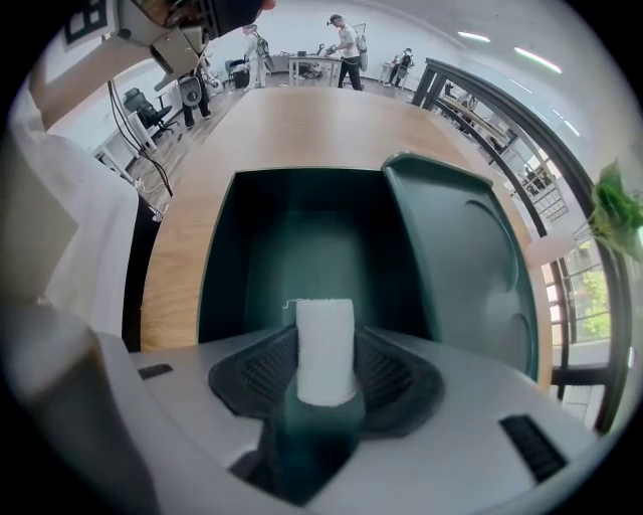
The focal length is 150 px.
1. Estimate the camera's range to the light wooden table near 292,132.
About 22.7 cm.
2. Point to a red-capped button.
Not visible.
3. Does the point at 283,129 appear deeper in the image than the point at 382,117? Yes or no?
No.
